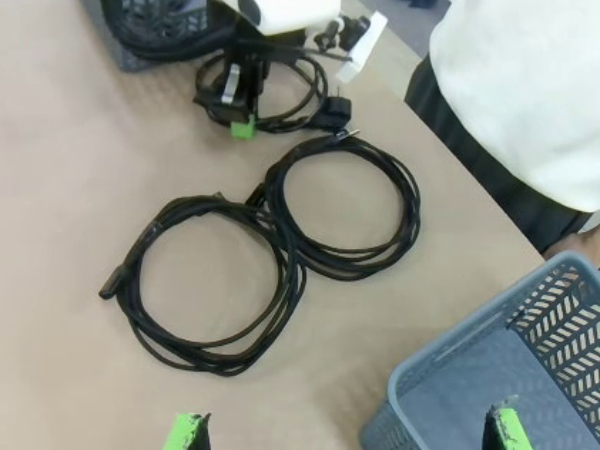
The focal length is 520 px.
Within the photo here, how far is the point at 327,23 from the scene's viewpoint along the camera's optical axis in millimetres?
412

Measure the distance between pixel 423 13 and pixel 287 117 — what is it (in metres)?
2.336

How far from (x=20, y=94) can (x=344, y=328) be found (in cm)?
47.9

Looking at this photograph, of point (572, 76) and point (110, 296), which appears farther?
point (572, 76)

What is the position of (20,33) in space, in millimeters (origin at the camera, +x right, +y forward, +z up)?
(-403, 631, 282)

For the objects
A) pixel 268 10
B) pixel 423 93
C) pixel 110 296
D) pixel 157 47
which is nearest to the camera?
pixel 268 10

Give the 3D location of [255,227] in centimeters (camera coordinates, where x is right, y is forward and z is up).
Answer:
(-4.2, 48.5, -0.2)

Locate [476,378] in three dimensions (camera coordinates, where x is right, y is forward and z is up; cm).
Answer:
(16.4, 44.2, -14.1)

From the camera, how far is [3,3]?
670 mm

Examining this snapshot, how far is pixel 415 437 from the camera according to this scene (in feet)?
0.960

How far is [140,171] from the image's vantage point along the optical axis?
521 mm

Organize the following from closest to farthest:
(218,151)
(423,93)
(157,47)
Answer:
(157,47), (218,151), (423,93)

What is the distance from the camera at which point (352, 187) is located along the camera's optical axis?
0.548 metres

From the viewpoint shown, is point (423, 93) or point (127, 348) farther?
point (423, 93)

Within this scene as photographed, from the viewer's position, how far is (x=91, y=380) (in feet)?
1.294

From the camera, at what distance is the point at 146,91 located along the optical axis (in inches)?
23.14

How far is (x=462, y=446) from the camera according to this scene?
0.404 meters

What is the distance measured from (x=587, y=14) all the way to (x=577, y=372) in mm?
344

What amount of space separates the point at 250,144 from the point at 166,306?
21.0 centimetres

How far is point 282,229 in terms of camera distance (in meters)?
0.491

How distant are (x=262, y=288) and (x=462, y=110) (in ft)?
1.141

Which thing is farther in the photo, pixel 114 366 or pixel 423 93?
pixel 423 93

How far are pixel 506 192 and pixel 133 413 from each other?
1.672ft
